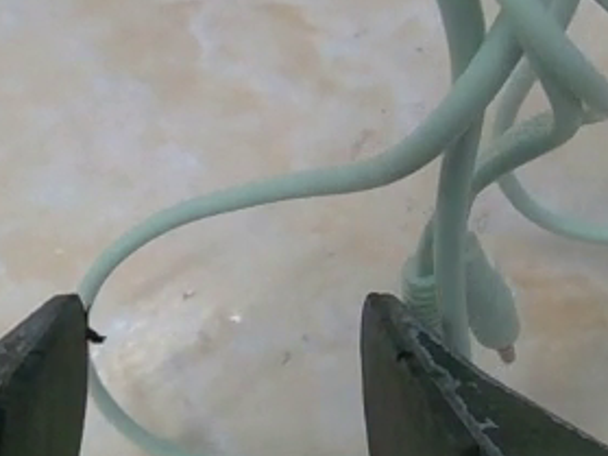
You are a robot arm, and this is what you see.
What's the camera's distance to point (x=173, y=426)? Estimated at 22.3 centimeters.
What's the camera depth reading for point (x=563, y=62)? Maybe 11.8 centimeters.
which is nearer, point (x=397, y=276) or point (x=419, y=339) I'd say point (x=419, y=339).
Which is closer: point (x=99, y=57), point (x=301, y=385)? Looks like point (x=301, y=385).
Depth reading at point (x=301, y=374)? Point (x=301, y=374) sits about 22.5 centimeters away.
